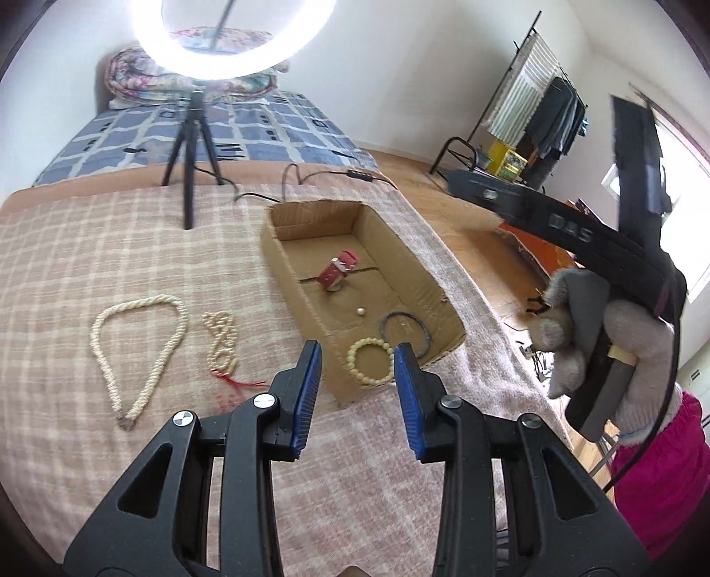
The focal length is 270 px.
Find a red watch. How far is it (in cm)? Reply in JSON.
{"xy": [346, 261], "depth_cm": 31.9}
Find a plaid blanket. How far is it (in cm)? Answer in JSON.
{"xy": [356, 501], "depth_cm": 19.4}
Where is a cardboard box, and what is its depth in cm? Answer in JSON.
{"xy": [301, 235], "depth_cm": 39.8}
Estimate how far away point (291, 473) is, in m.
0.196
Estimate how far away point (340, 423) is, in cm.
24.6
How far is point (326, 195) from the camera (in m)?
0.521
